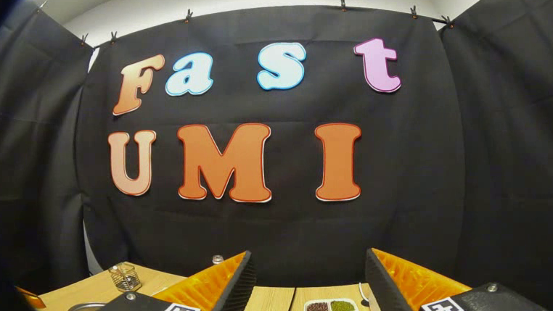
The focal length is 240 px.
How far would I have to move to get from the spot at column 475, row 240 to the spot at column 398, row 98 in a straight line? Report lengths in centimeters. 70.4
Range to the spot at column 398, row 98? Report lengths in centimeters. 74.3
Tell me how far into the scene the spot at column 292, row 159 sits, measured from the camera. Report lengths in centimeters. 76.0
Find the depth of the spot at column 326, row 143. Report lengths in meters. 0.753
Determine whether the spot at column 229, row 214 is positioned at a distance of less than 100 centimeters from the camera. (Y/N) Y
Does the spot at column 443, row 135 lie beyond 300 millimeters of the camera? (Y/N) Y
